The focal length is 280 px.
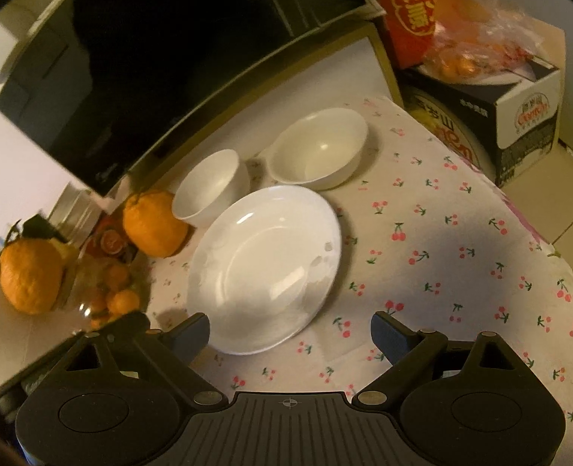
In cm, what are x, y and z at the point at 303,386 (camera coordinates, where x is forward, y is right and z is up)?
(19.8, 1.3, -12.0)

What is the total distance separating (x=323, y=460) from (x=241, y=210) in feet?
0.944

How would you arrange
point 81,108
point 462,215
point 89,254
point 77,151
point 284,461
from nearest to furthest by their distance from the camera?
1. point 284,461
2. point 462,215
3. point 81,108
4. point 77,151
5. point 89,254

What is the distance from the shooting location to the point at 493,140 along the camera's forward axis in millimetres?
386

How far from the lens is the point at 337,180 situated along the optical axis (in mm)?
269

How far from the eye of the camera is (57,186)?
0.348m

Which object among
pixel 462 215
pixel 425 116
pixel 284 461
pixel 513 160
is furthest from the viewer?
pixel 425 116

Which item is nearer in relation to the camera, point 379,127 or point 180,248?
point 379,127

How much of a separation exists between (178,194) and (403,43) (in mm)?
509

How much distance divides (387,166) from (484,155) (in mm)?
349

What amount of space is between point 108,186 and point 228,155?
0.575 feet

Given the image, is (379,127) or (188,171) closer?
(379,127)

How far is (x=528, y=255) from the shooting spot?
153 millimetres

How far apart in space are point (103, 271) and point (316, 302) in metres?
0.294

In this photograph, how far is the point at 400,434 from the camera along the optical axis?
41 millimetres

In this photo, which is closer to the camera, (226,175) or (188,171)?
(226,175)

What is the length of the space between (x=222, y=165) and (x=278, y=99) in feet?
0.407

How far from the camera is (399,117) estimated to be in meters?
0.295

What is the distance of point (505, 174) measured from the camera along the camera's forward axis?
0.449 meters

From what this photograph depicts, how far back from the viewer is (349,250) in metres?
0.245

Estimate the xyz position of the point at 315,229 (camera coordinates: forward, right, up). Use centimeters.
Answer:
(26.3, 2.7, 0.4)

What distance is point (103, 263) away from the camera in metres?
0.333

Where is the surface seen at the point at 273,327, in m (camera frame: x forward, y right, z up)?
(0.237, -0.012, -0.083)
